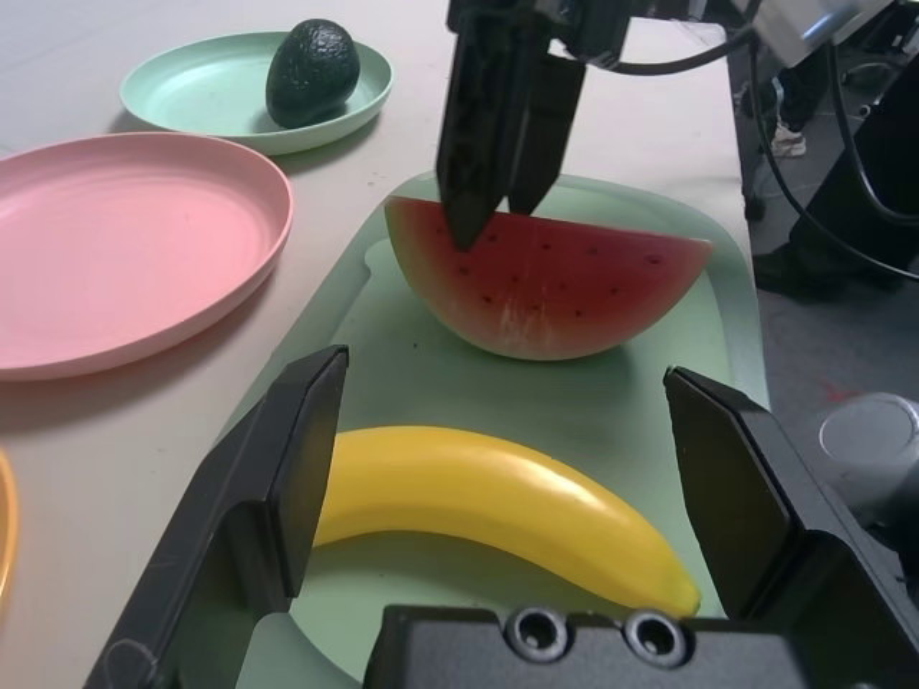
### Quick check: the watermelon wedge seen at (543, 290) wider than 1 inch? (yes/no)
yes

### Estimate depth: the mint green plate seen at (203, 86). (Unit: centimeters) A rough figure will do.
about 45 centimeters

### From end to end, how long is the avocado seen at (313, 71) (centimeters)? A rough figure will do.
about 8 centimeters

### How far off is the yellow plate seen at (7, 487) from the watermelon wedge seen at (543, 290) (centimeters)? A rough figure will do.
about 20 centimeters

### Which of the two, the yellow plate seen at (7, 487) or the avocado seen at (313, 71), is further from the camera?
the avocado

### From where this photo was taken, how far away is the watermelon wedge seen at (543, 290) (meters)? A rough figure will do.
about 0.23 meters

